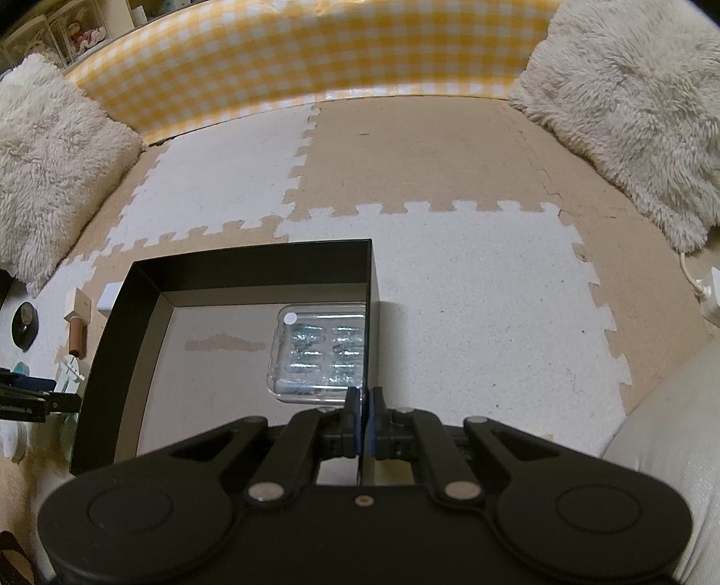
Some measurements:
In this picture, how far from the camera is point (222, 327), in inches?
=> around 10.3 inches
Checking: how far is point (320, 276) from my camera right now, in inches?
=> around 9.4 inches
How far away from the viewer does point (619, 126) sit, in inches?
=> around 10.3 inches
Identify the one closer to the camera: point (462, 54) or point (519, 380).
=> point (519, 380)
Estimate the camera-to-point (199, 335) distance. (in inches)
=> around 10.3 inches
